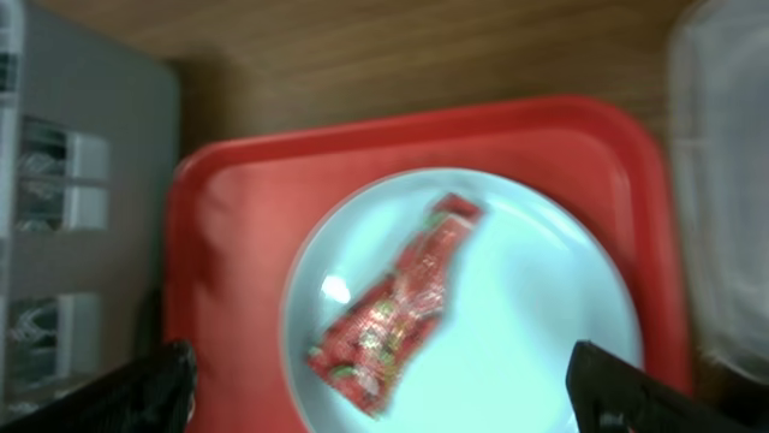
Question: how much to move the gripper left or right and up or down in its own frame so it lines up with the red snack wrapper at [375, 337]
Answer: 0.4cm to the left, 8.7cm down

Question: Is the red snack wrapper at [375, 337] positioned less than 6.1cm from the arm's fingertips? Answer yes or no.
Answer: no

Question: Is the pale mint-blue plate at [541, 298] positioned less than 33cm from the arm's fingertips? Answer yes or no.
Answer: yes

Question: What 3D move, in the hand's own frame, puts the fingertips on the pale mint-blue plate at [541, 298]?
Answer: 8.6cm to the right, 5.7cm down, 10.1cm forward

